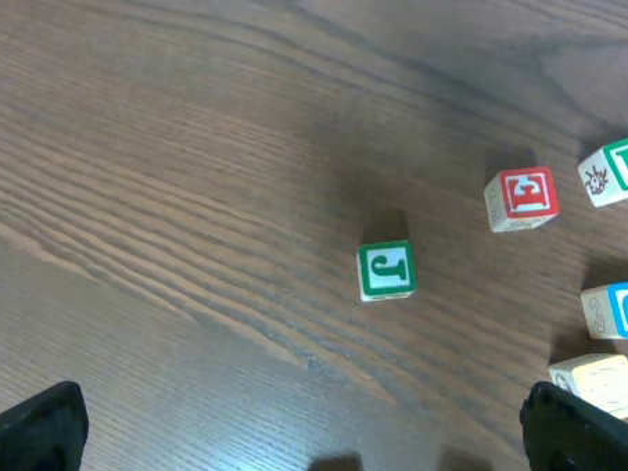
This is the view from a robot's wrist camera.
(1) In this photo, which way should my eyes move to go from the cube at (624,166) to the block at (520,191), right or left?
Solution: left
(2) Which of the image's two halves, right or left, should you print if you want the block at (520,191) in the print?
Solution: right
